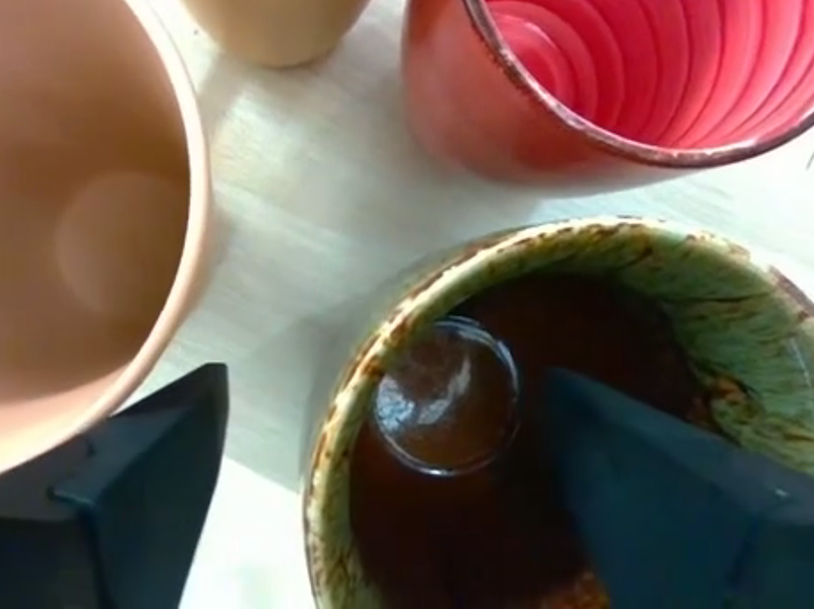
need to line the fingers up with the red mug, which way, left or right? right
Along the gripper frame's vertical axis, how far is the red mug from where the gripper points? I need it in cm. 5.8 centimetres up
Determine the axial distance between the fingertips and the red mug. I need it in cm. 9.7 centimetres
